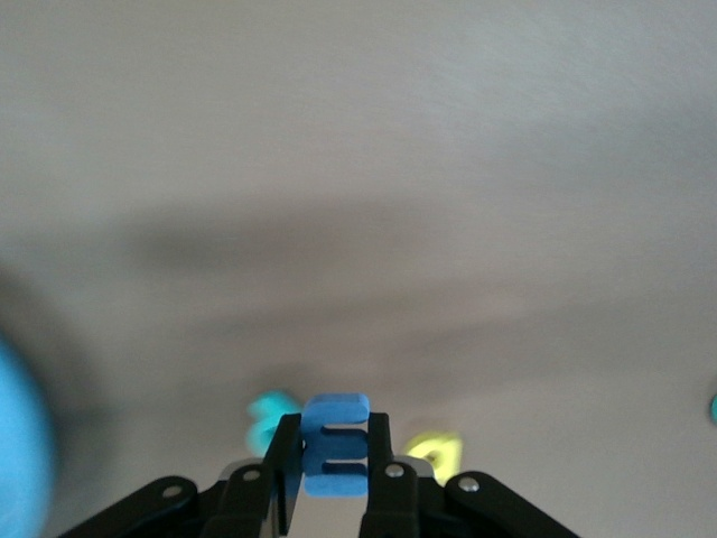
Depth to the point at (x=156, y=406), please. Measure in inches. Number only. 8.5
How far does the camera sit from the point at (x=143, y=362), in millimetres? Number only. 210
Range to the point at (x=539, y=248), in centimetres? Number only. 19.9
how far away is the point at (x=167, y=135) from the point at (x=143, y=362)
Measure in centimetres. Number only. 10.8
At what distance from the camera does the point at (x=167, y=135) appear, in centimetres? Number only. 18.3
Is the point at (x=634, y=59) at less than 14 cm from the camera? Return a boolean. false
